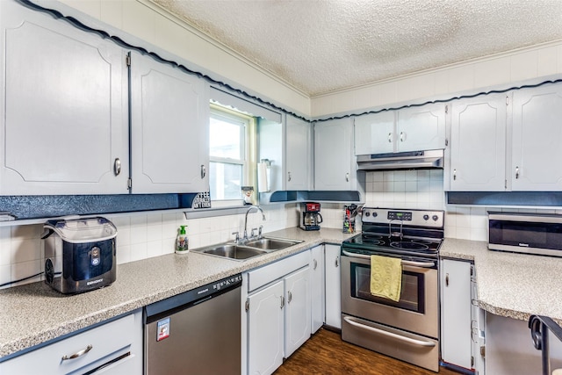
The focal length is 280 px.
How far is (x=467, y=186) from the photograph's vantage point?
2.32 meters

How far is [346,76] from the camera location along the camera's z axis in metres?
2.80

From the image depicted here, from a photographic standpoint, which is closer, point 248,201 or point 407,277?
point 407,277

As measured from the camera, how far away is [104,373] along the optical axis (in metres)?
1.10

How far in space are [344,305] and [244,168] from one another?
5.11 ft

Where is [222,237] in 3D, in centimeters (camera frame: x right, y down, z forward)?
(-49, 42, 235)

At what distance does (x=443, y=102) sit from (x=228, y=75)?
71.9 inches

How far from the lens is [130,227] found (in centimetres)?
173

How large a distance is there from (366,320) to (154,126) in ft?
7.28

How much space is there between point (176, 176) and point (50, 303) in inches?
32.4

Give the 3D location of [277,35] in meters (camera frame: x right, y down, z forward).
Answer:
(-0.02, -1.11, 2.05)

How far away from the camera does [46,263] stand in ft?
4.31

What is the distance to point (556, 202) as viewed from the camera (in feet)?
7.18

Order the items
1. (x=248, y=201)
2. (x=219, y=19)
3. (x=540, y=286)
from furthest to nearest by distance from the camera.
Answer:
(x=248, y=201)
(x=219, y=19)
(x=540, y=286)

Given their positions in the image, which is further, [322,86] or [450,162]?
[322,86]

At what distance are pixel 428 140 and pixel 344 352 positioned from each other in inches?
77.1

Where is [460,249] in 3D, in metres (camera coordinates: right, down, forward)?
(1.38, 0.48, 2.16)

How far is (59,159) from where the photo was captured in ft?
3.98

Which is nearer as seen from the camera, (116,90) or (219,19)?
(116,90)

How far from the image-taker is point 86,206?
5.09ft

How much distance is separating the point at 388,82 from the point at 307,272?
2.03m

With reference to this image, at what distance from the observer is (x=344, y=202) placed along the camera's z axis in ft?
9.96

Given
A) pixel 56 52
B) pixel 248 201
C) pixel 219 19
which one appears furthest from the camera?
pixel 248 201
